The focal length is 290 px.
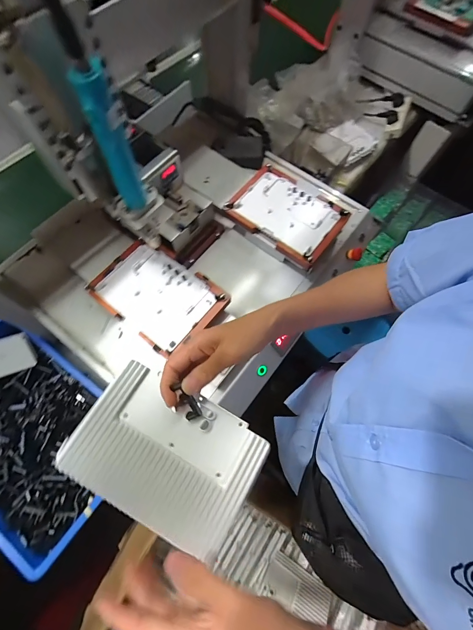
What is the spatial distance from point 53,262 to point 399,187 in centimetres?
113.8

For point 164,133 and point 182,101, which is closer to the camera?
point 164,133

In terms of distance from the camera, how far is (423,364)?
235mm

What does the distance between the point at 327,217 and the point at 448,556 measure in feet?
1.751

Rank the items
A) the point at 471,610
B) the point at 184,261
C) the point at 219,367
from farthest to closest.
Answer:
the point at 184,261, the point at 219,367, the point at 471,610

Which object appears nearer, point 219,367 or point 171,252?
point 219,367

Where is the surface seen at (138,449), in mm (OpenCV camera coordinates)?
(-104, 143, 311)

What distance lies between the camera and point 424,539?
199 millimetres

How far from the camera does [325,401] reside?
1.515 ft

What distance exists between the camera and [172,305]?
52.7cm

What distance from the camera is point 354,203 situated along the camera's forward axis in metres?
0.674

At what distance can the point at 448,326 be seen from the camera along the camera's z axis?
235 millimetres

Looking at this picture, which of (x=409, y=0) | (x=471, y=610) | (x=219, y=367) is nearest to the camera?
(x=471, y=610)

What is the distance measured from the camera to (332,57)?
85.2cm

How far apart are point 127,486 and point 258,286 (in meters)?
0.415

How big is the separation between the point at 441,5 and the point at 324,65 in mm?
301

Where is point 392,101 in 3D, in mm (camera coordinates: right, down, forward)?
(478, -652, 893)

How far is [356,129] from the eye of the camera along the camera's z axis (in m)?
0.892

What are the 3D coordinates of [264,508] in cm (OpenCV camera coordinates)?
(5.1, 35.1, 52.9)

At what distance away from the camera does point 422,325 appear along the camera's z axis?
0.826ft

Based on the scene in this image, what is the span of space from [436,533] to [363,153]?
94.6 cm

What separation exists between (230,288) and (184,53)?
24.72 inches

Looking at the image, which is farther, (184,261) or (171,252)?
(184,261)
